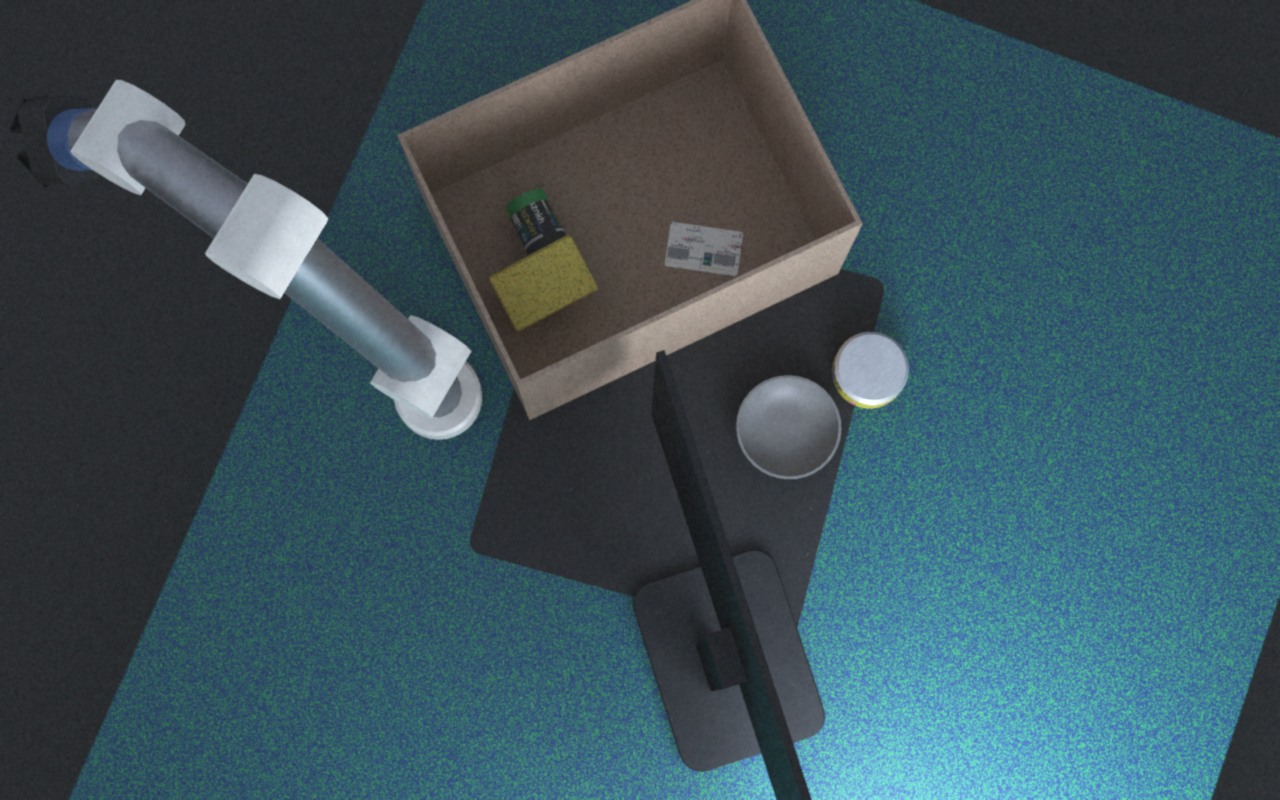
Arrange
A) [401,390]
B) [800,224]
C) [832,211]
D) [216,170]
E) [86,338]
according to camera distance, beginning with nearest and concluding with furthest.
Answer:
[216,170] < [401,390] < [832,211] < [800,224] < [86,338]

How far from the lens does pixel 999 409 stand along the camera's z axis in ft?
6.68

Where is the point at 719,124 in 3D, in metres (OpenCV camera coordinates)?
(0.095, -0.328, 2.090)

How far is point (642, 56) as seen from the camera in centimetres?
196.4

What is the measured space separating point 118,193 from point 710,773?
142.1cm

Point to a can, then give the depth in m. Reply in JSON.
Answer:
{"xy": [870, 370], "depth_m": 2.008}

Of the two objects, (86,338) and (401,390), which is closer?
(401,390)

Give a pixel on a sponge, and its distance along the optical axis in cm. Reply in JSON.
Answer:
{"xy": [543, 282], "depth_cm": 196.9}

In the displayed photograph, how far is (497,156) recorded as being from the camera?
205.7cm

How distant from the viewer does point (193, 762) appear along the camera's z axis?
1.96 m

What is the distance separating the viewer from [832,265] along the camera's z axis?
2.00m

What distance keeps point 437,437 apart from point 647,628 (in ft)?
1.06

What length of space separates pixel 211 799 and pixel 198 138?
121.8cm

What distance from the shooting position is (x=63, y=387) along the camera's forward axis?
107.08 inches

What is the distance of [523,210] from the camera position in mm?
2020

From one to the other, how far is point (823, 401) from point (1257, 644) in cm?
56.3

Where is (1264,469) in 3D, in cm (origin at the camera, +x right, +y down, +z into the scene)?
(72.1, 8.0, 202.8)

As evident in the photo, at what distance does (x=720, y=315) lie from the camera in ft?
6.45

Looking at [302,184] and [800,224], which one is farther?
[302,184]
